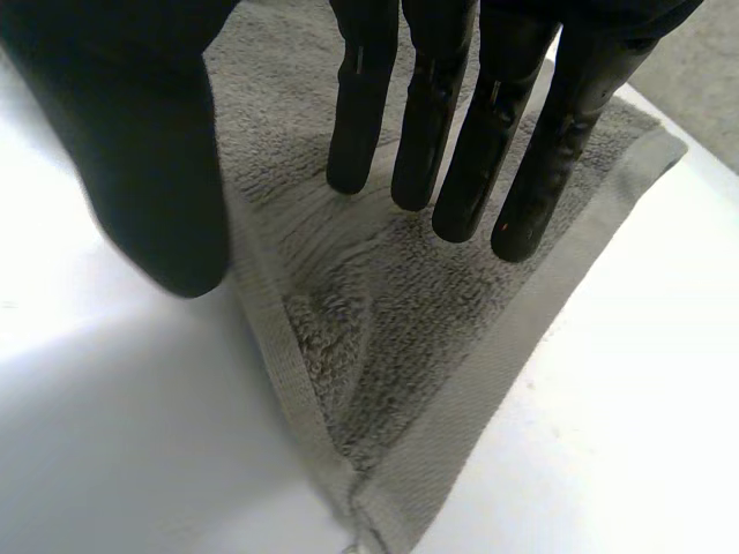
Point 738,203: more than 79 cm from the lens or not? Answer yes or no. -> No
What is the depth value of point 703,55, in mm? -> 558
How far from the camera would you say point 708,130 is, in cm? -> 57.3
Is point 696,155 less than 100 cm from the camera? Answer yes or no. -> Yes
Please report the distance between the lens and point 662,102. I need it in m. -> 0.599
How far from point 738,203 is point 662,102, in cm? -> 17.9
